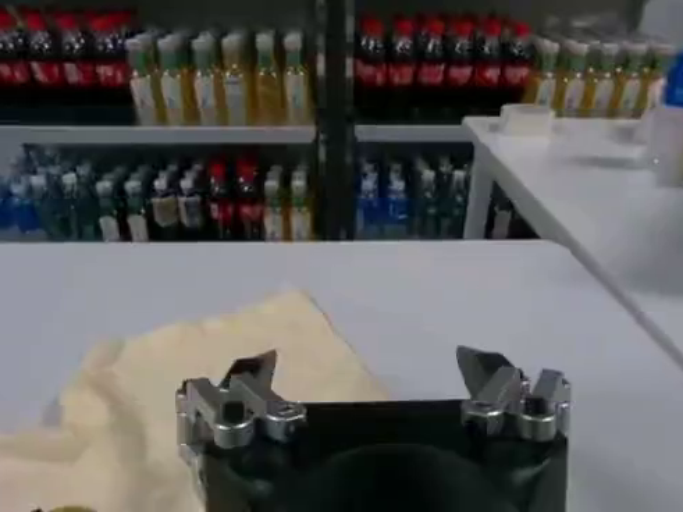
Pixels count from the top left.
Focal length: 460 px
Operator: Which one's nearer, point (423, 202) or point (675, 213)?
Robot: point (675, 213)
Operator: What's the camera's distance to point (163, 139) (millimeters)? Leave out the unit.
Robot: 1148
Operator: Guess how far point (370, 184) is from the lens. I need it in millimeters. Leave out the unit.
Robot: 1237
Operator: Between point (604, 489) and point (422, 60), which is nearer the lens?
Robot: point (604, 489)
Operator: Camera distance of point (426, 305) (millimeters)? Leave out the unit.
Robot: 368
